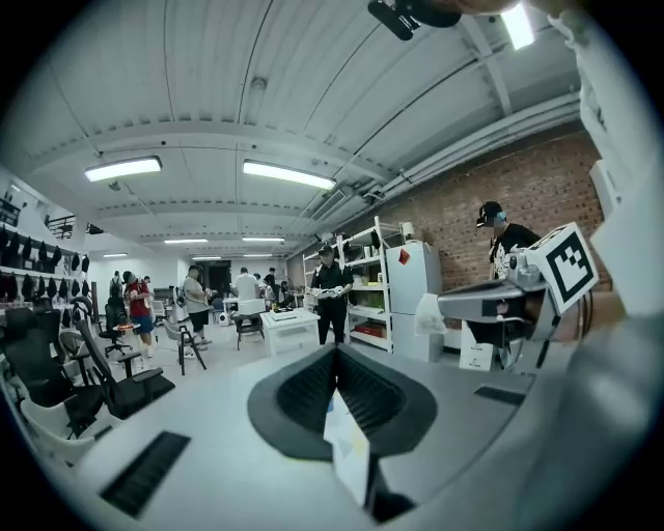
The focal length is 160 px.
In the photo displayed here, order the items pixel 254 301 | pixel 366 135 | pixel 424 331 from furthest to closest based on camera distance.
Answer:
pixel 254 301 → pixel 366 135 → pixel 424 331

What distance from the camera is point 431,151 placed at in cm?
176.9

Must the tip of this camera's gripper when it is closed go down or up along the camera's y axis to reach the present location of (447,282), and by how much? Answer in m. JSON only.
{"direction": "down", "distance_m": 0.165}

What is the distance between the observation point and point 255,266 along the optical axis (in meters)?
5.412

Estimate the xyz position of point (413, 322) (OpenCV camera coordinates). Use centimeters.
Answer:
(97.9, 66.6, 168.4)

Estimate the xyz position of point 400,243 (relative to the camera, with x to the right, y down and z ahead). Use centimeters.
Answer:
(115.4, -38.9, 245.2)

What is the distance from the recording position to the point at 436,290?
1693mm

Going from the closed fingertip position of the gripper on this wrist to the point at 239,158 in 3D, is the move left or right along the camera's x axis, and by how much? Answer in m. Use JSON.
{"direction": "left", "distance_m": 1.263}

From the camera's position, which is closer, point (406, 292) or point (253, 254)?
point (406, 292)

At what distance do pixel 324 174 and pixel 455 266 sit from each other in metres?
2.376

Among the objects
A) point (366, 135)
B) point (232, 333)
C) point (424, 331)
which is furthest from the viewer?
point (232, 333)

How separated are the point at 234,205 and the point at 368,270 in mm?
3061

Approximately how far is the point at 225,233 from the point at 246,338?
327.2 centimetres

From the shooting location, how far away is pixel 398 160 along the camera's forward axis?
2031 millimetres

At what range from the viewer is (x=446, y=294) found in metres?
0.173

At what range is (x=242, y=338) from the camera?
304.9 cm

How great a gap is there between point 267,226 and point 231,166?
258.8 cm

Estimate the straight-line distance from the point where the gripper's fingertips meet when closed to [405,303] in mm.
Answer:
1939

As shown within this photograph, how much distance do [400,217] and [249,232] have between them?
14.408 feet

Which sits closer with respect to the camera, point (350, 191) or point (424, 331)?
point (424, 331)

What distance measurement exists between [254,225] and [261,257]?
1661 mm

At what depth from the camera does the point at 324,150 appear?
1662mm

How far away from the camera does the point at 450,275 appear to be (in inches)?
70.27

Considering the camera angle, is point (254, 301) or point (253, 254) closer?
point (254, 301)

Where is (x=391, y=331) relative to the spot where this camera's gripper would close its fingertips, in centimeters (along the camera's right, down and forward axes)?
(81.0, 83.3, 185.0)

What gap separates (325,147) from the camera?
1672mm

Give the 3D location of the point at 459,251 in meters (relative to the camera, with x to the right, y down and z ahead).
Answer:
(1.645, -0.195, 1.683)
